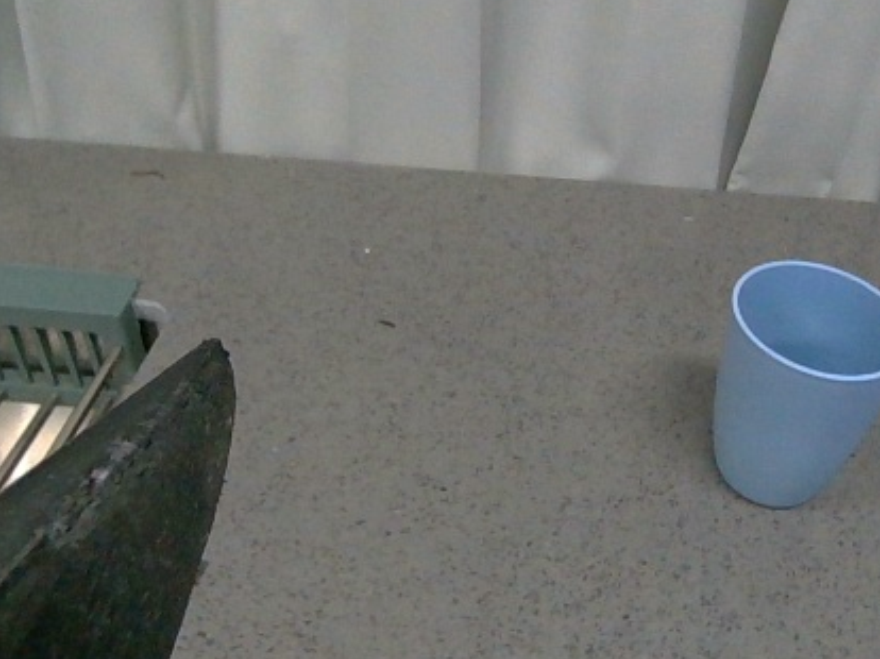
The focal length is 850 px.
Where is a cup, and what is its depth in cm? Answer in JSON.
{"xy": [817, 343], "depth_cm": 42.7}
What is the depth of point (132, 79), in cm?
64.1
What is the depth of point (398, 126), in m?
0.646
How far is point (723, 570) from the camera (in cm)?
38.9
